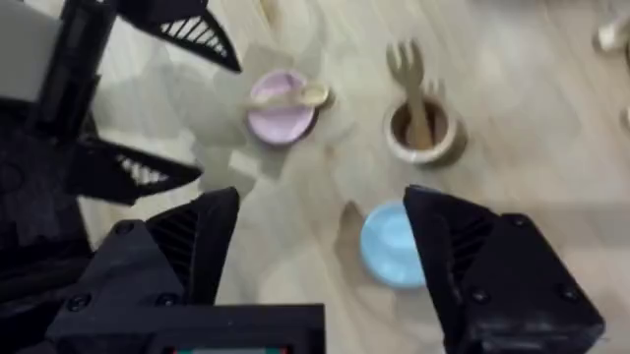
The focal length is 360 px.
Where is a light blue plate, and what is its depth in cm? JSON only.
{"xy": [388, 242], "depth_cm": 34.8}
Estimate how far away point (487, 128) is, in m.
0.321
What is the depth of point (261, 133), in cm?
38.7
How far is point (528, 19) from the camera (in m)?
0.307
